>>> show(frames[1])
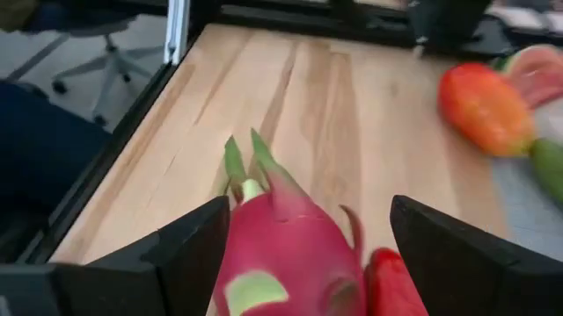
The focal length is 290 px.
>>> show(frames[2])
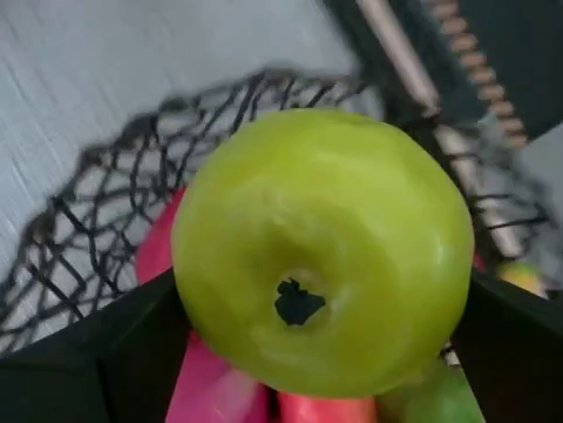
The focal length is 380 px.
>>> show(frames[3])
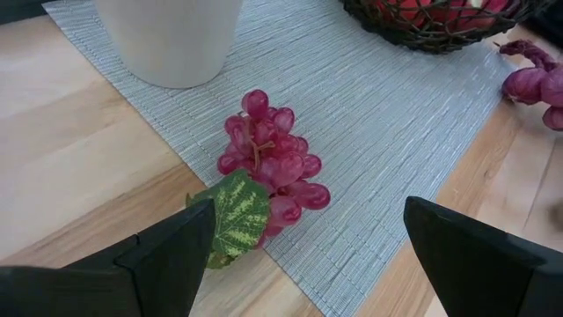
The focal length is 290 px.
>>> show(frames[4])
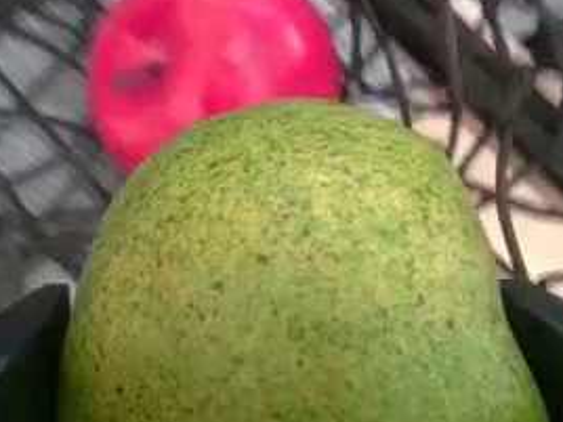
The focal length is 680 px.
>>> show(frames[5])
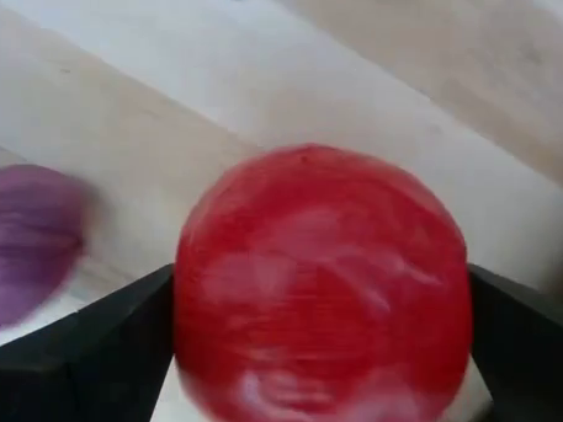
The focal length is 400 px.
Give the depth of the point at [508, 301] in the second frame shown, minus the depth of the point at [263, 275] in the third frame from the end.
-4.5 inches
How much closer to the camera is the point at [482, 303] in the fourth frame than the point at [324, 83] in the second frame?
8.9 inches
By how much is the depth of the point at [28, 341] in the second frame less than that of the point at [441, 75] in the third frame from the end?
4.6 inches
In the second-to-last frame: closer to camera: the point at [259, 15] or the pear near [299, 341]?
the pear near [299, 341]
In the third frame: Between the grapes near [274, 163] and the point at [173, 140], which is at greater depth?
the point at [173, 140]
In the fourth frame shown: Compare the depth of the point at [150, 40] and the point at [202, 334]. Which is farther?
the point at [150, 40]
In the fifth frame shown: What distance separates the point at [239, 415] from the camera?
3.2 inches
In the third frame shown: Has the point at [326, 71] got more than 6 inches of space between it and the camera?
yes
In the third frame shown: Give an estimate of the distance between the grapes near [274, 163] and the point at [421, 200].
3.7 inches
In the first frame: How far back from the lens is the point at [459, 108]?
11.7 inches
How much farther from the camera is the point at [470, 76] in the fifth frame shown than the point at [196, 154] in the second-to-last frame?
1.5 inches
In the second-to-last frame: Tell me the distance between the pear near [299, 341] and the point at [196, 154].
1.1 inches
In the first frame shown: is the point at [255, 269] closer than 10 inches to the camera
yes
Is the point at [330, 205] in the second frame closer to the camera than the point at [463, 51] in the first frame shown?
yes
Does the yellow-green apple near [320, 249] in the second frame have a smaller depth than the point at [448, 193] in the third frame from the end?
yes
